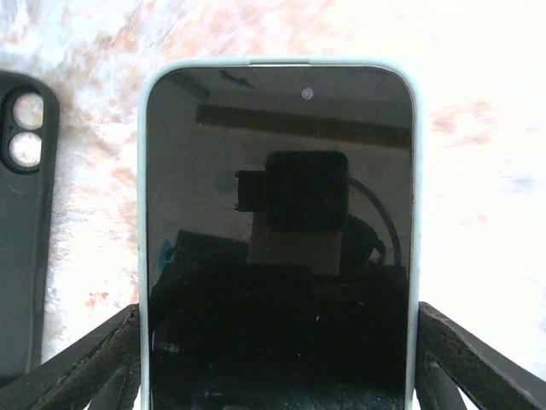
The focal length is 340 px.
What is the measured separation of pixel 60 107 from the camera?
15.7 cm

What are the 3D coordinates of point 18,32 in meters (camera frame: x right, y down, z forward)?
(-0.118, -0.080, 0.153)

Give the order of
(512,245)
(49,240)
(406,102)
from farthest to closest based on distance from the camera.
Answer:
(512,245)
(49,240)
(406,102)

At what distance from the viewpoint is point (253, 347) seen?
3.33 inches

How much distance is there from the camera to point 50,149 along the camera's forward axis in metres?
0.155

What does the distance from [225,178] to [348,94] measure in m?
0.037

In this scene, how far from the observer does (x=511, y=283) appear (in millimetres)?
187

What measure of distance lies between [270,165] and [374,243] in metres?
0.033

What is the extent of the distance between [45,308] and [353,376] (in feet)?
0.500

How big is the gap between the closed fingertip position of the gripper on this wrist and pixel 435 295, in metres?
0.125

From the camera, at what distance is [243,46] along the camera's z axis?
16.4 cm

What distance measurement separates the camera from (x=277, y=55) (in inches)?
6.62

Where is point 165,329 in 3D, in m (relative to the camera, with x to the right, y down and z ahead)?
(-0.027, 0.031, 0.085)

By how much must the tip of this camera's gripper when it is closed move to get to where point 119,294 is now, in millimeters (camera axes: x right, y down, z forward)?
(-77, 10, 69)

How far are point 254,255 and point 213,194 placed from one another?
19 mm

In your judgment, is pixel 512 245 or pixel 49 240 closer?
pixel 49 240

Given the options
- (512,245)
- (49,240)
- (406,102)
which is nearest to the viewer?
(406,102)

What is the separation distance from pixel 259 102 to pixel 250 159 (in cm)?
1.5

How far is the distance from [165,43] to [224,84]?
3.85 inches

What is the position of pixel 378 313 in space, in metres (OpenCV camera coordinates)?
(0.027, 0.027, 0.085)

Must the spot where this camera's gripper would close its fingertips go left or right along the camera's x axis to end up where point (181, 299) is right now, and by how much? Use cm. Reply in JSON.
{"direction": "left", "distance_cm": 2.5}

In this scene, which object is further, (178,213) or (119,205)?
(119,205)

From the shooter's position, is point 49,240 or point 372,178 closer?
point 372,178

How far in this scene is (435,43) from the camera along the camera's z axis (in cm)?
17.4

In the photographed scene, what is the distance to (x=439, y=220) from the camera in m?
0.180

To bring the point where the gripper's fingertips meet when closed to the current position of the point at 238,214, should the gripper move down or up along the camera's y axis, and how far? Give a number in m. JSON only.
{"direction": "up", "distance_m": 0.031}

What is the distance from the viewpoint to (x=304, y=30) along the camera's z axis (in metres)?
0.167
